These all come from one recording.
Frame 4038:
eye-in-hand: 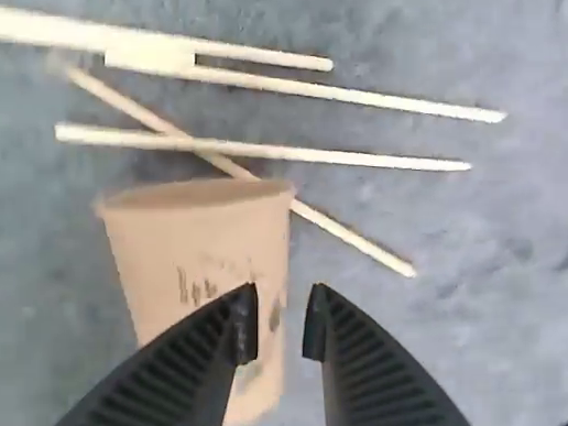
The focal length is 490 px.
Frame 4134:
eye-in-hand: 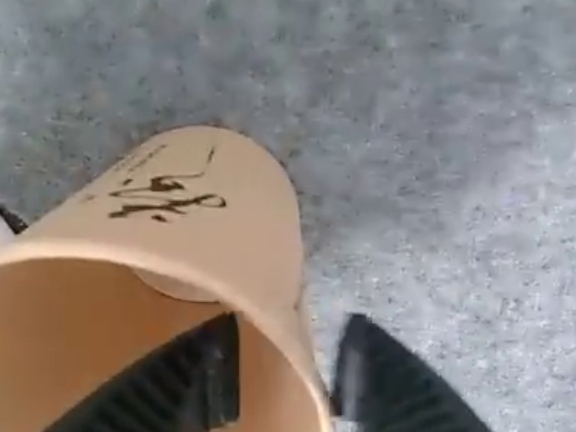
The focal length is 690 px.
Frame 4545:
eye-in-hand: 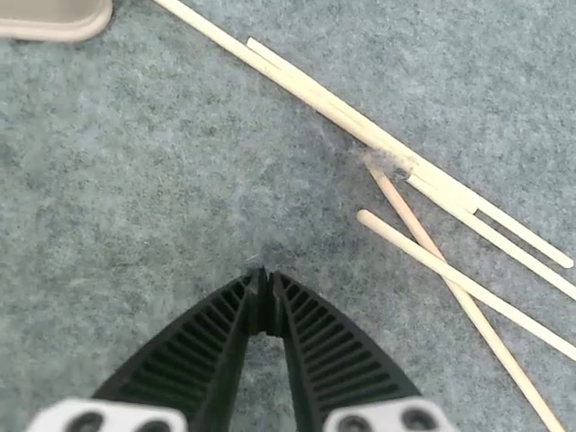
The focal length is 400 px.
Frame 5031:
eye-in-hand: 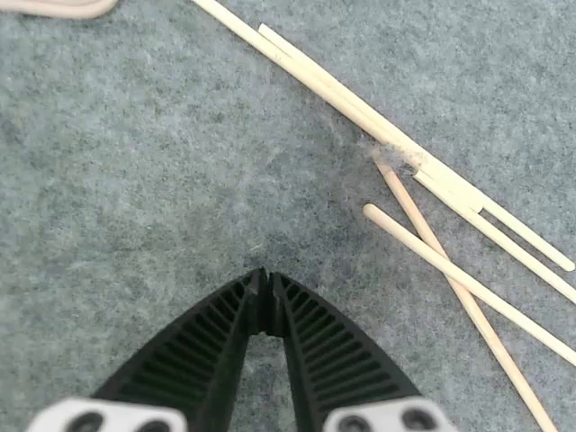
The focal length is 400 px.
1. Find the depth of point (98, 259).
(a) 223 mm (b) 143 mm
b
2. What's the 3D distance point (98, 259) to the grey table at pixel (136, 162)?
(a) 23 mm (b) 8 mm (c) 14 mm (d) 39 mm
d
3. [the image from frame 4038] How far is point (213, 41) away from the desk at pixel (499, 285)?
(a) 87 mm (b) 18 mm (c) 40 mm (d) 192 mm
d
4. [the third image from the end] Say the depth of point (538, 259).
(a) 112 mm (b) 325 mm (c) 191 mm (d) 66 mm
c
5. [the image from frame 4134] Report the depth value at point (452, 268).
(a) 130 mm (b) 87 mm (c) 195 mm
c
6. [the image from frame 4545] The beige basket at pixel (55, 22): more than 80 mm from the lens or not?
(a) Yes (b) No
a
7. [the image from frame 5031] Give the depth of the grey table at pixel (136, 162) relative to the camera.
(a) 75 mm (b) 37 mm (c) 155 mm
c
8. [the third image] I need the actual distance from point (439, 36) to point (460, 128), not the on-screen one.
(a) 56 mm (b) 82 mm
a
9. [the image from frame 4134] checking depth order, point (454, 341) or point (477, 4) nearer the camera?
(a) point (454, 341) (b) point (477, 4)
b
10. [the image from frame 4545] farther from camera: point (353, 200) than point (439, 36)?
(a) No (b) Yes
a
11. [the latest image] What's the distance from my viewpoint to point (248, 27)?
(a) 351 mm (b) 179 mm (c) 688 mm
b
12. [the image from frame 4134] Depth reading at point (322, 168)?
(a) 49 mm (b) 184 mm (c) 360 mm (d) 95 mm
b
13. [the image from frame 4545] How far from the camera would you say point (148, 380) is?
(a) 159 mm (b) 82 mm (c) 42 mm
b
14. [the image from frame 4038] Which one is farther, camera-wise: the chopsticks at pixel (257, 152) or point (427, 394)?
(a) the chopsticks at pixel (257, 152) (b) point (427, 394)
a
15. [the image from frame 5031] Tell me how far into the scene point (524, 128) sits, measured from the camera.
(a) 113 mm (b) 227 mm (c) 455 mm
b
